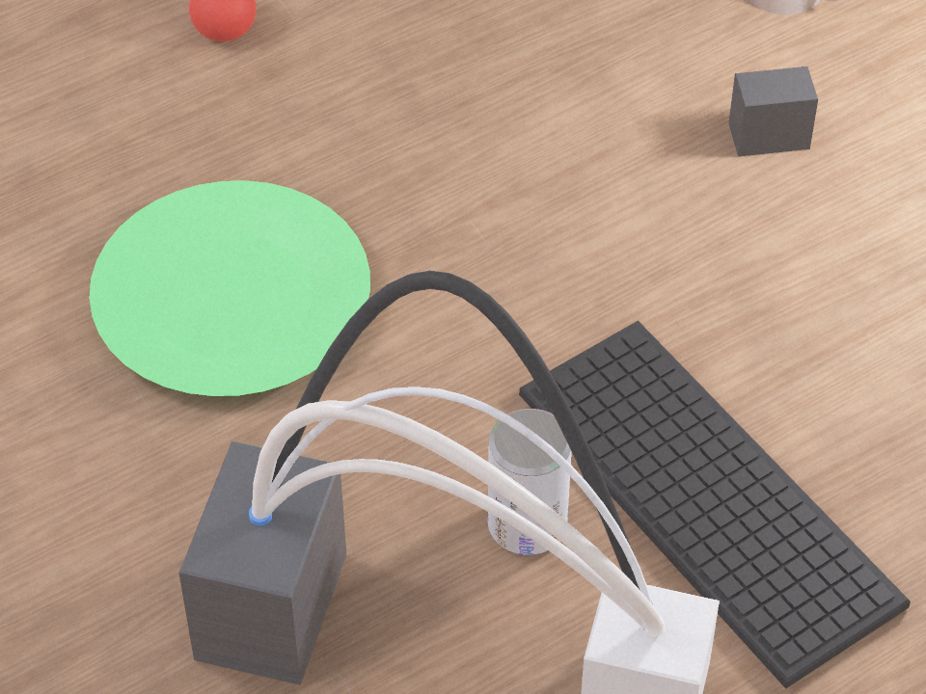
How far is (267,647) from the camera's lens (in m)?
1.85

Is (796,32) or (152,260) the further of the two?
(796,32)

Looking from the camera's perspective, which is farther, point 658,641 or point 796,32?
point 796,32

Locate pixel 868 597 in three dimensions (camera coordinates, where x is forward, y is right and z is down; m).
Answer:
(1.925, 0.328, 0.202)

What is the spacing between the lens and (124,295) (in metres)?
2.12

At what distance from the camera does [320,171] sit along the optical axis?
223.3 centimetres

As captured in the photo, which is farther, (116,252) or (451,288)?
(116,252)

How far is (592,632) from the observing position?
180.8cm

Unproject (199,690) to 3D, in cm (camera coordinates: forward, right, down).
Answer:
(188.8, -20.9, 27.2)

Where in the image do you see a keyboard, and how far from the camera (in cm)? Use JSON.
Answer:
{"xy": [721, 506], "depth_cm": 197.6}

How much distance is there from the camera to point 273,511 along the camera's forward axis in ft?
6.02

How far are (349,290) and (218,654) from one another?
390 millimetres

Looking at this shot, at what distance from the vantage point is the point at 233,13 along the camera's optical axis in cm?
229.7

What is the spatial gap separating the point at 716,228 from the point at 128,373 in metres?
0.55

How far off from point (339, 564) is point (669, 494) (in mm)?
282

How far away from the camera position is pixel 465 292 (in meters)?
1.65

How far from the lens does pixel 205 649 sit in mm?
1883

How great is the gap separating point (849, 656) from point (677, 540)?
16.8cm

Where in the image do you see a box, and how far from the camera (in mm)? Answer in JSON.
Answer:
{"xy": [773, 111], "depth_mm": 2200}
